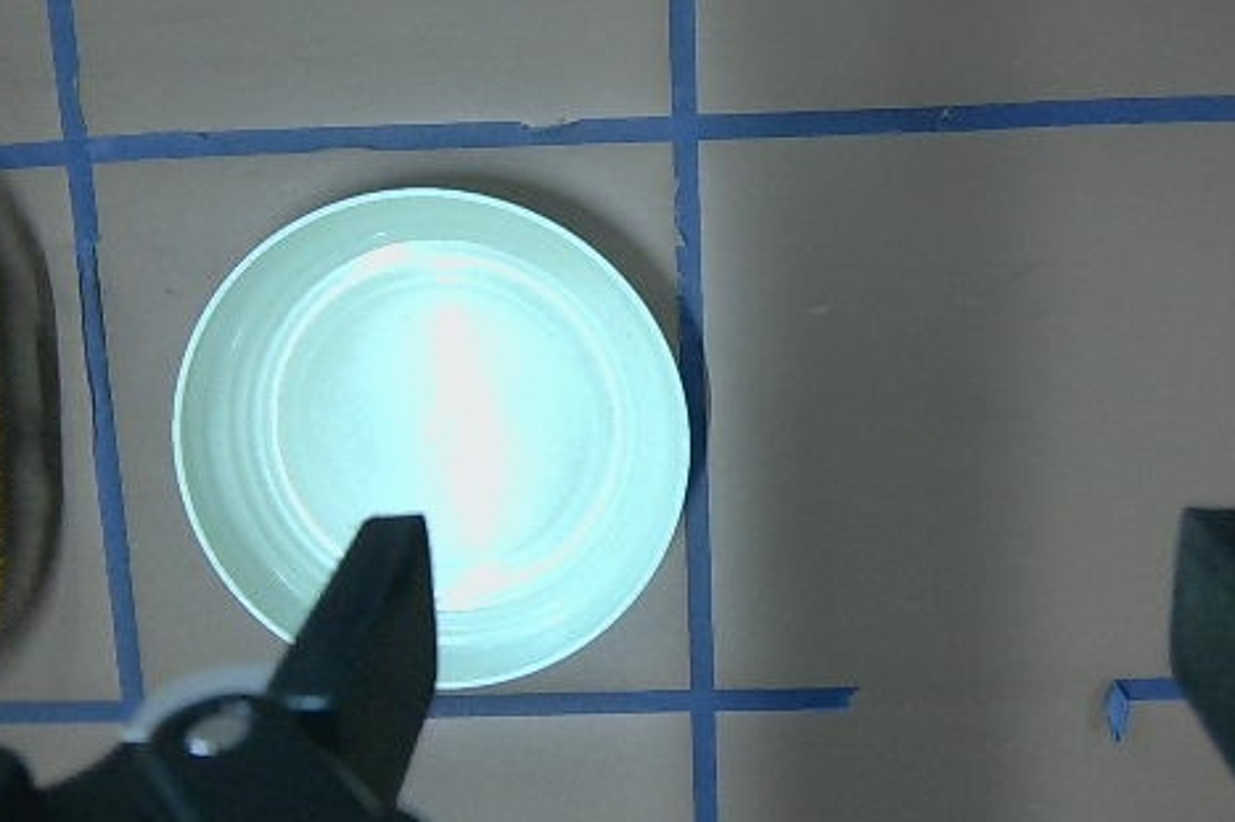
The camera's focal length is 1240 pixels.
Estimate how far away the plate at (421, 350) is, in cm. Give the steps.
Physical size ≈ 19.8 cm
Opposite edges: (186, 353), (680, 509)
Size in the image = sqrt((680 - 186)^2 + (509 - 353)^2) = 518 px
Depth = focal length * physical size / size in the image = 1240 * 19.8 / 518 = 47.4 cm
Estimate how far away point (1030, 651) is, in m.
0.504
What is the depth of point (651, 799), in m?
0.517
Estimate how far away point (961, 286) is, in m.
0.479
